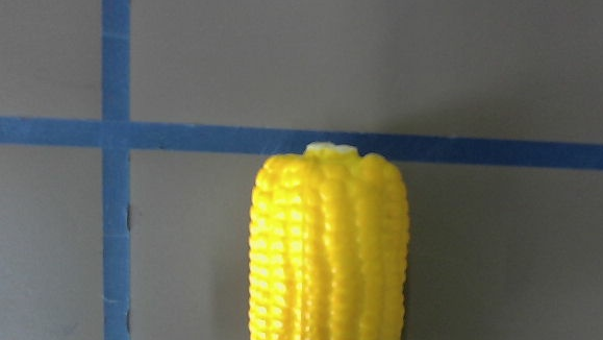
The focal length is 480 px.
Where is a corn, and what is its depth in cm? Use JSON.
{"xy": [329, 221], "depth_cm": 13.6}
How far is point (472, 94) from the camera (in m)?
0.178
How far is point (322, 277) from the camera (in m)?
0.137
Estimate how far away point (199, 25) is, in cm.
17.1
